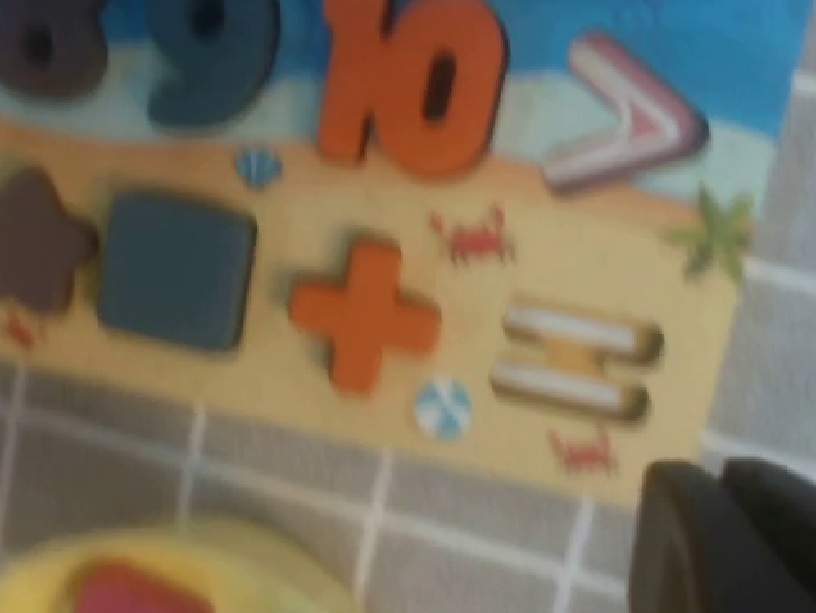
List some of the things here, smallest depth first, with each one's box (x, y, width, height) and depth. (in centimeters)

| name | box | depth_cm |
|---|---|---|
| orange plus sign | [290, 239, 151, 154] | 22.9 |
| dark blue square block | [98, 192, 159, 159] | 23.8 |

